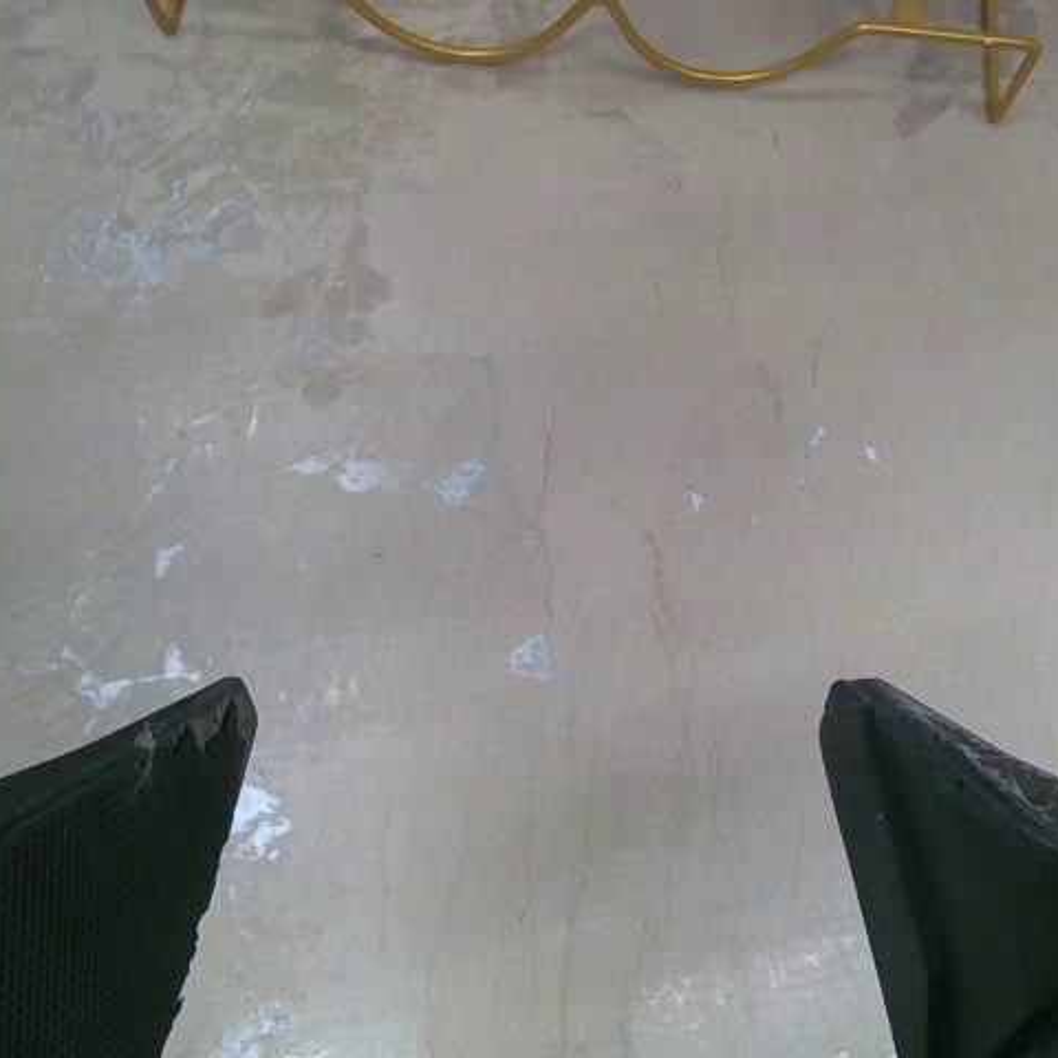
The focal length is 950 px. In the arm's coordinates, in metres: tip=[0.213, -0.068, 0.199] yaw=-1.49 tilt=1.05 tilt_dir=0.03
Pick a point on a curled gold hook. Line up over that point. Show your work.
Curled gold hook: at (519, 49)
Spot straight below the gripper: (532, 727)
Gap right in the picture ≈ -0.012 m
Gap up in the picture ≈ 0.267 m
Picture right, in the arm's axes = (cos(yaw), sin(yaw)) = (cos(-1.49), sin(-1.49)) = (0.081, -0.997)
Picture up, in the arm's axes = (-sin(yaw), cos(yaw)) = (0.997, 0.081)
Move = gap right · picture right + gap up · picture up = -0.012 · (0.081, -0.997) + 0.267 · (0.997, 0.081) = (0.265, 0.034) m
Target = tip + move = (0.213, -0.068) + (0.265, 0.034) = (0.478, -0.034) m
Distance to move = √(0.265² + 0.034²) = 0.267 m
Lined up before the move (within 0.02 m)? 0.267 ≥ 0.02, so no
